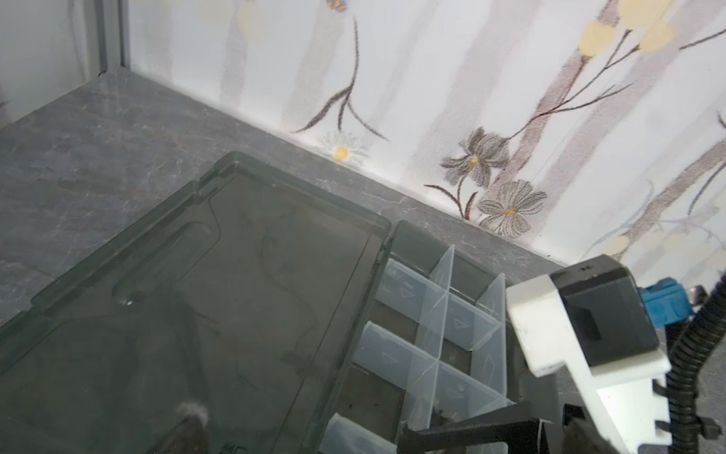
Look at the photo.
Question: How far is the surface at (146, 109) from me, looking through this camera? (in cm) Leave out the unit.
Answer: 41.5

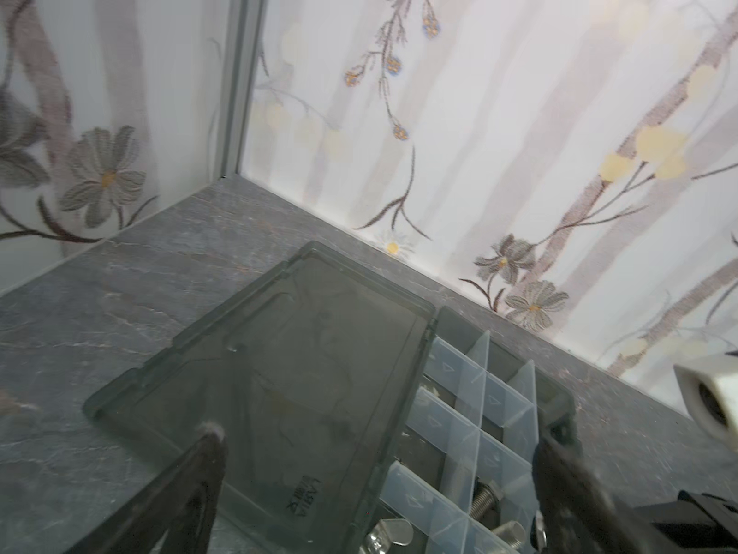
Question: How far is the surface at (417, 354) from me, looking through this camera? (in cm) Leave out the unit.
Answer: 36.3

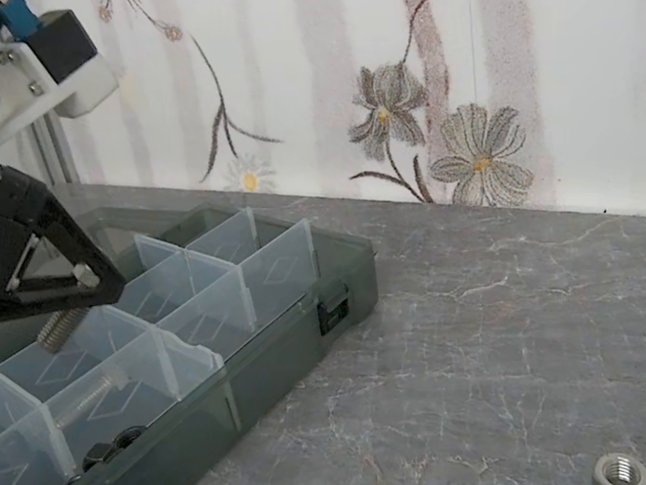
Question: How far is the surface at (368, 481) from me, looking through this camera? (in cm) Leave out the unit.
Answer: 35.4

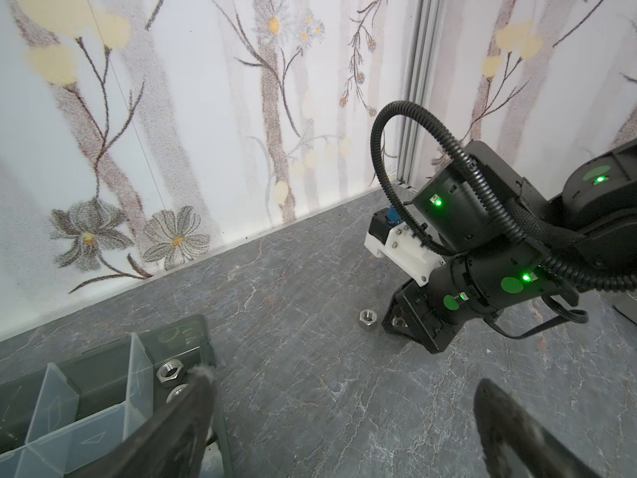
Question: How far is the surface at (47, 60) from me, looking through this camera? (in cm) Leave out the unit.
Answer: 31.4

